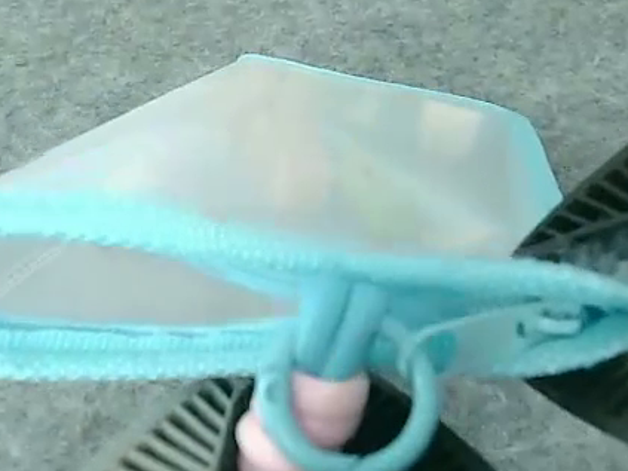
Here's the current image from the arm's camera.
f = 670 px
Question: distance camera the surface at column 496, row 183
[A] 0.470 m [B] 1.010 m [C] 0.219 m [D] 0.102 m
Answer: C

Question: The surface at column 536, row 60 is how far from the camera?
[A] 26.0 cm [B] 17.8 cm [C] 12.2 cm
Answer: A

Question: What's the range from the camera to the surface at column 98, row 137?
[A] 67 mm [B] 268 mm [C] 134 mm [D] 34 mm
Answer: B

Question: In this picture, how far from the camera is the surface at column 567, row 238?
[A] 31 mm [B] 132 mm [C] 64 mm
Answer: B

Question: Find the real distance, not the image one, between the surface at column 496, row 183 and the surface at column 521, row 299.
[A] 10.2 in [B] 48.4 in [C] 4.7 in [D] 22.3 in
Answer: C

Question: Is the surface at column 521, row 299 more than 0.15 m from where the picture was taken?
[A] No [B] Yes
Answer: A

